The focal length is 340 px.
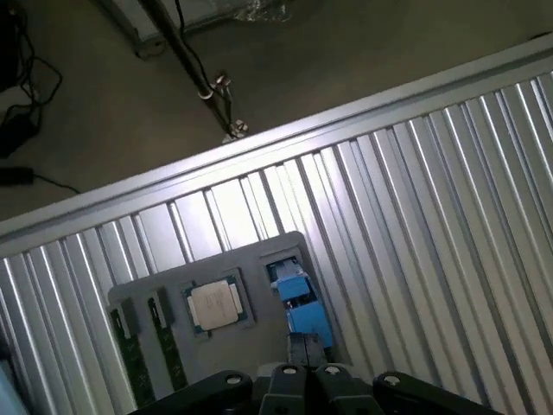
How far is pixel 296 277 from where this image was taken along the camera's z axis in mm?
187

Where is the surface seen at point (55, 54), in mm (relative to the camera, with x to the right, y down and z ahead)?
(-793, -567, 1211)

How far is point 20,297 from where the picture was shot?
1.135 feet

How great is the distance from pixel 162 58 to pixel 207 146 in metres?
0.361

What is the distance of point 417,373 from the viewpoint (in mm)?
339

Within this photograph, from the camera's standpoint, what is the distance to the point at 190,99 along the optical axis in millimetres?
1190

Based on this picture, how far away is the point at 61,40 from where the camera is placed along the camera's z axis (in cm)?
121.5

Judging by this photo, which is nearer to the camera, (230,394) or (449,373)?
(230,394)

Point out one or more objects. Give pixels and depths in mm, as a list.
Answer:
- disk [299,304]: 187 mm
- stand pole [186,61]: 402 mm

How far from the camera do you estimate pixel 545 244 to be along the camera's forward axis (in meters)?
0.343

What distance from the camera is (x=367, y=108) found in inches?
13.75

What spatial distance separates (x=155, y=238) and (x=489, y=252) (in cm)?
34.1

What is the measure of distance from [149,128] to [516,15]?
1.350 meters

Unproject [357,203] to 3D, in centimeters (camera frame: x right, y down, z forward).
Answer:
(8.3, -0.8, 34.7)

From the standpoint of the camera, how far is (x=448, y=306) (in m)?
0.342

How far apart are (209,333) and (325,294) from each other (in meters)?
0.121

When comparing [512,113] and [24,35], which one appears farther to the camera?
[24,35]

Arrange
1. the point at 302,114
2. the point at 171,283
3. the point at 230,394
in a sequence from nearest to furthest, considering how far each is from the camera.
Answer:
the point at 230,394, the point at 171,283, the point at 302,114
